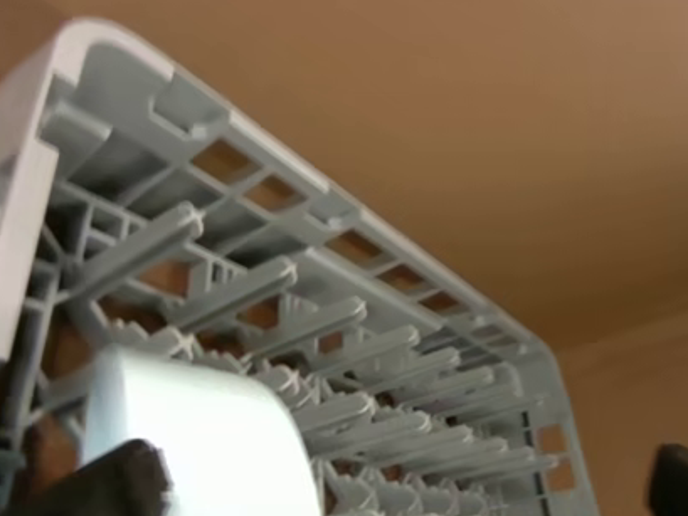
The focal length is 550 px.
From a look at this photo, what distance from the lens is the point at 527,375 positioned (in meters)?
0.505

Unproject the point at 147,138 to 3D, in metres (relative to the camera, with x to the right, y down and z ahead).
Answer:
(-0.082, -0.050, 0.240)

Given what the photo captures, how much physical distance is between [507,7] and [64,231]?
0.746 ft

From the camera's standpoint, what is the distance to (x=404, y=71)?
287 mm

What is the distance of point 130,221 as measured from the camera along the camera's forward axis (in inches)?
10.26

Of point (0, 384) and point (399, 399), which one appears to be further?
point (399, 399)

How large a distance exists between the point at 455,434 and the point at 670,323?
348mm

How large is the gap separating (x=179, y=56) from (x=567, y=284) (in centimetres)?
38.8

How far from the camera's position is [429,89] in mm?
298

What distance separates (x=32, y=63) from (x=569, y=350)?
0.598m

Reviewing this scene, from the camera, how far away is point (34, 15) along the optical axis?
25.0 cm

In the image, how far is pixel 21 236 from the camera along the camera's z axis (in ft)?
0.512

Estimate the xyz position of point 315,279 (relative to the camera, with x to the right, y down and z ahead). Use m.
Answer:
(-0.017, 0.014, 0.341)

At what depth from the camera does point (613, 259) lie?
0.467 meters

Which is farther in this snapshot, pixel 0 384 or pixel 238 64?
pixel 238 64

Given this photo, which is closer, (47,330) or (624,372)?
(47,330)

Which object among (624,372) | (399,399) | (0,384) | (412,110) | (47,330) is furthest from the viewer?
(624,372)

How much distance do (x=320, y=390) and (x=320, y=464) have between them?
0.143ft

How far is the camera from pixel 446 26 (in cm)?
26.4

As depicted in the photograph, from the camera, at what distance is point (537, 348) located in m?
0.495

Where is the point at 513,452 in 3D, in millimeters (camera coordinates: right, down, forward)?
(147, 169, 455)

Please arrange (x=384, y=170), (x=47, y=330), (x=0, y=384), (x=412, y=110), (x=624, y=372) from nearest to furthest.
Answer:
(x=0, y=384)
(x=47, y=330)
(x=412, y=110)
(x=384, y=170)
(x=624, y=372)

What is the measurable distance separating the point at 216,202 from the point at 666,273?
0.438 metres
